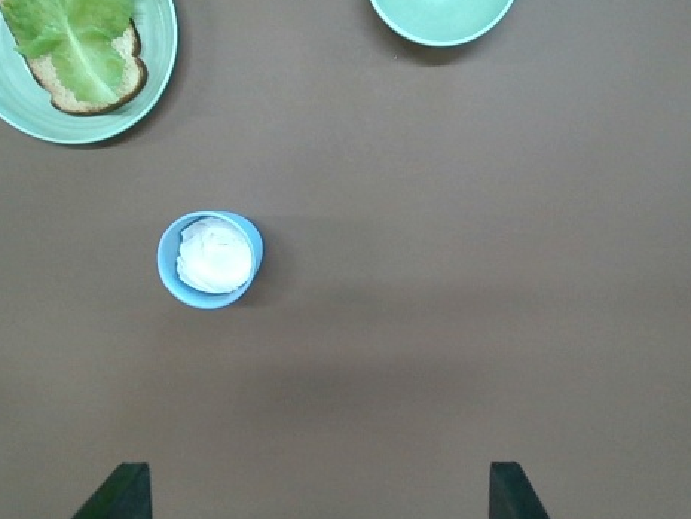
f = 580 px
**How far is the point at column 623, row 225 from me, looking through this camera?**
554 mm.

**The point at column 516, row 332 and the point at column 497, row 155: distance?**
176 mm.

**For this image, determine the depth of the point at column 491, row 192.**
552 mm.

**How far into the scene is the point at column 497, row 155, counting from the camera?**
547 mm.

